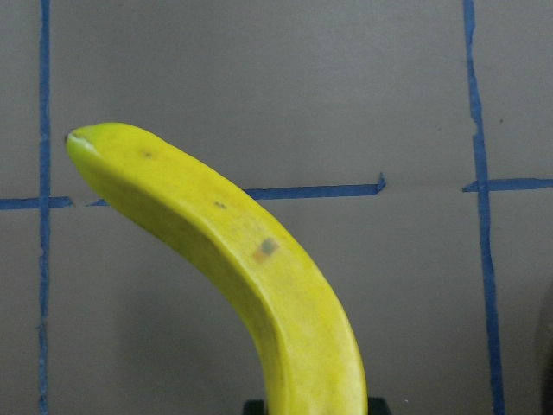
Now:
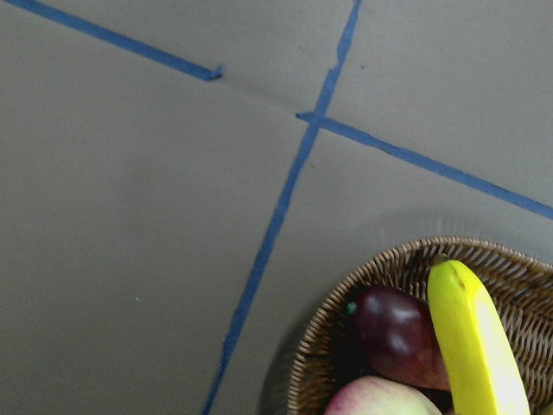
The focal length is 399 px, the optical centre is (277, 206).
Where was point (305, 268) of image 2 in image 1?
[533, 320]
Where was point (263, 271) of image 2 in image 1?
[498, 338]
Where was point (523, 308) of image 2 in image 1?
out of view
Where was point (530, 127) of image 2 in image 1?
out of view
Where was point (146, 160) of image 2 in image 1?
[358, 283]
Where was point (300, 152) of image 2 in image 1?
[482, 220]
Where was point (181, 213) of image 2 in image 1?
[406, 316]
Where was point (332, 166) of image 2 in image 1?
[515, 220]
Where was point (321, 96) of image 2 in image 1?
[477, 163]
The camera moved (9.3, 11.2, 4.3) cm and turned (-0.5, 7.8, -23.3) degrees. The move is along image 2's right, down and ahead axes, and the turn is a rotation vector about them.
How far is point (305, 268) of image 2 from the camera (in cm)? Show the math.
Same point in image 1: (533, 320)
Lens distortion: small
Without the rotation = (533, 320) rotated by (0.5, -7.8, 23.3) degrees = (404, 385)
Parallax in y = 385 − 268 = 117 px
Pixels from centre = 385 − 206 = 179 px
Depth = (focal length × move down − pixels from centre × move ahead) / parallax = (399 × 11.2 − 179 × 4.3) / 117 = (4468.8 − 769.7) / 117 = 3699.1 / 117 = 31.6 cm
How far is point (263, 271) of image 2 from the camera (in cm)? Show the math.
Same point in image 1: (498, 338)
Lens distortion: small
Without the rotation = (498, 338) rotated by (0.5, -7.8, 23.3) degrees = (369, 389)
Parallax in y = 389 − 271 = 118 px
Pixels from centre = 389 − 206 = 183 px
Depth = (focal length × move down − pixels from centre × move ahead) / parallax = (399 × 11.2 − 183 × 4.3) / 118 = (4468.8 − 786.9) / 118 = 3681.9 / 118 = 31.2 cm
